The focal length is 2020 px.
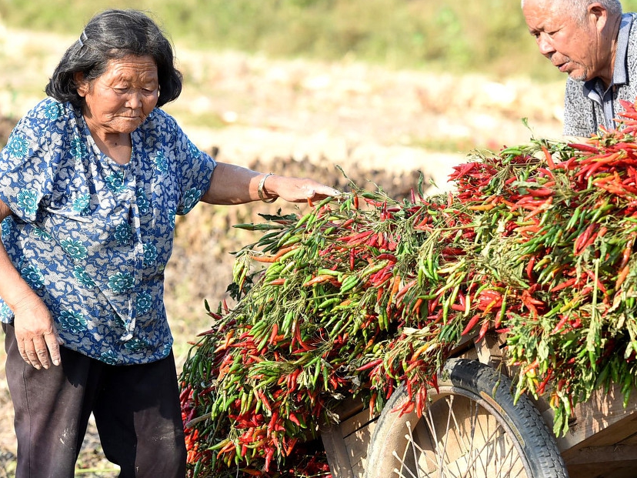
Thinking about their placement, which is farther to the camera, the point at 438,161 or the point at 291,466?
the point at 438,161

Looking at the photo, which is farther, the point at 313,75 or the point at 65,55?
the point at 313,75

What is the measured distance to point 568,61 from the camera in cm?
623

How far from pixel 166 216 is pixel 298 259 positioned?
0.47 m

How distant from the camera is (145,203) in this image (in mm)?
5986

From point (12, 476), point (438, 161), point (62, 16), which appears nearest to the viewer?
point (12, 476)

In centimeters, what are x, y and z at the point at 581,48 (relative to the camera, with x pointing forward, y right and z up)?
(609, 80, 57)

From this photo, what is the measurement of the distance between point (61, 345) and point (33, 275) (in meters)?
0.22

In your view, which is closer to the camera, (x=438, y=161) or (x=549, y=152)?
(x=549, y=152)

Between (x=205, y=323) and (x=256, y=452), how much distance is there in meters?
7.05

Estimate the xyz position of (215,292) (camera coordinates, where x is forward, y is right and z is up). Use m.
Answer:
(13.92, -0.71, -0.37)

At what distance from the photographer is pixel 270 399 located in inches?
234

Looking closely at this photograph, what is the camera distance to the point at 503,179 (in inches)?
197

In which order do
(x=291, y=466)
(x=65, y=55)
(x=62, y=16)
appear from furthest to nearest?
(x=62, y=16)
(x=291, y=466)
(x=65, y=55)

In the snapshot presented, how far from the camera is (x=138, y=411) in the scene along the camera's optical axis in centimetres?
621

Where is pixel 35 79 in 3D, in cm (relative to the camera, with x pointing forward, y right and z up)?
(2741, -382, 215)

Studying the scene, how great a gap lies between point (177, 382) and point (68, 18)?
36.9 meters

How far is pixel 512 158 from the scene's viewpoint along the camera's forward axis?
5.10m

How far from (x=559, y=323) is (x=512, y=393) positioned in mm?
784

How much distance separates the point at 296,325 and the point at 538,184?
1203mm

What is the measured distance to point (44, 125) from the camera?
5.66 m

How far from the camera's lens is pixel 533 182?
4.79m

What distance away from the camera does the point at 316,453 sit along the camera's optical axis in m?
6.66
